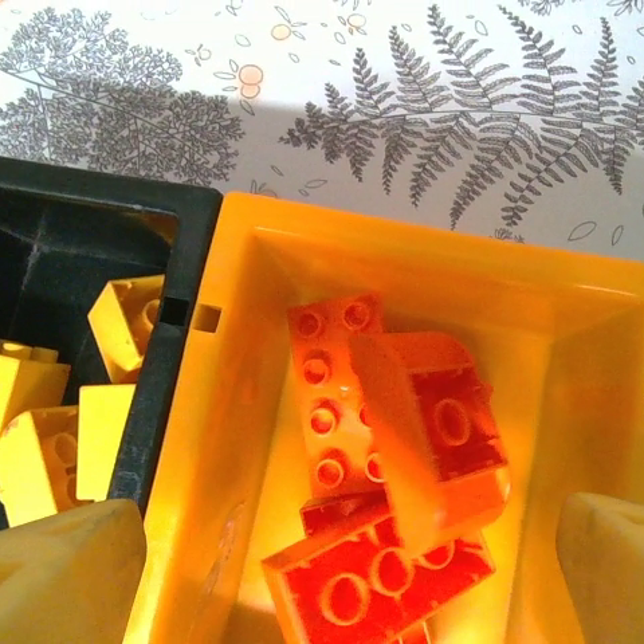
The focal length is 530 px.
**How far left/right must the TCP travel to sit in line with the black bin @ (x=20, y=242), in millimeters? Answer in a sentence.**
The left/right gap between the gripper fingers and the black bin @ (x=20, y=242) measures 135 mm to the left.

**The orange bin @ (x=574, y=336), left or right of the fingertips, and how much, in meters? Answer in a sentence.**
Lining my fingers up with the orange bin @ (x=574, y=336) takes a sideways move of 0.074 m to the right.

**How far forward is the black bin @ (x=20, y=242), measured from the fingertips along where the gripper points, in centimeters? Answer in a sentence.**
Only counting the approach direction, the black bin @ (x=20, y=242) is forward of the fingertip plane by 14.2 cm.

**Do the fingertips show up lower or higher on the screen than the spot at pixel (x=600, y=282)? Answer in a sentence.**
In the image, the fingertips appear lower than the spot at pixel (x=600, y=282).

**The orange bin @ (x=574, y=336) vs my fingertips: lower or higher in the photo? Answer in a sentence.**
In the photo, the orange bin @ (x=574, y=336) appears higher than the fingertips.

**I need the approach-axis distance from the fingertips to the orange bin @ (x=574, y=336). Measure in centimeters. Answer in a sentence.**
The forward offset of the orange bin @ (x=574, y=336) from the gripper's fingertips along the approach axis is 8.1 cm.

